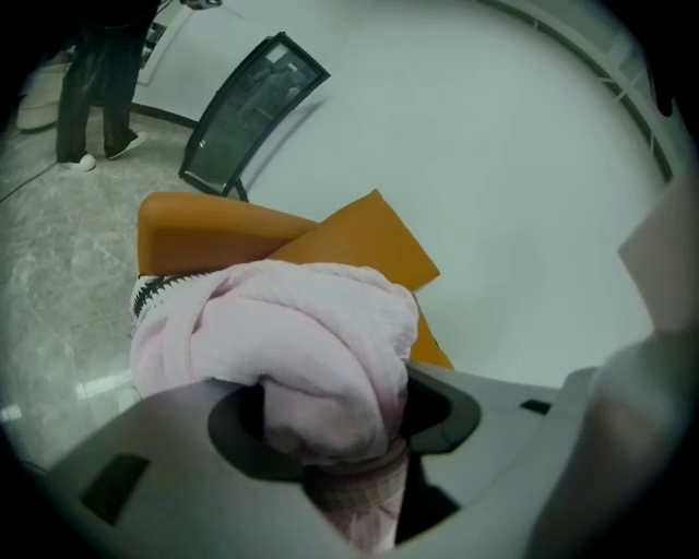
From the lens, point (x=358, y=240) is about 0.461m away.
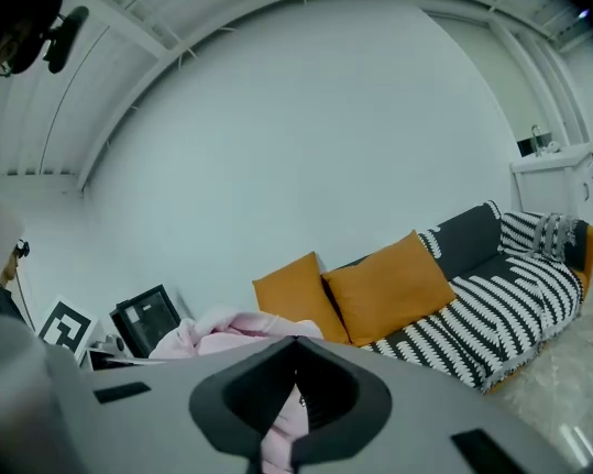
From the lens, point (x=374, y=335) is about 0.564m away.
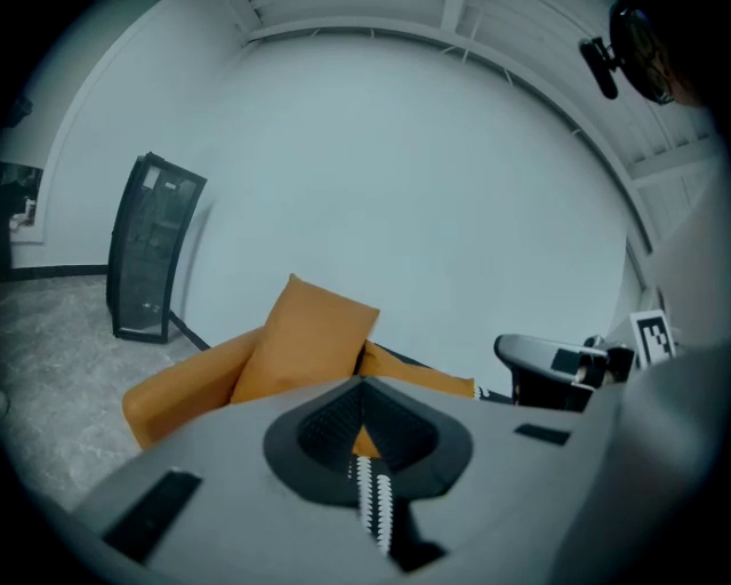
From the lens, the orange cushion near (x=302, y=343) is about 0.507m away.
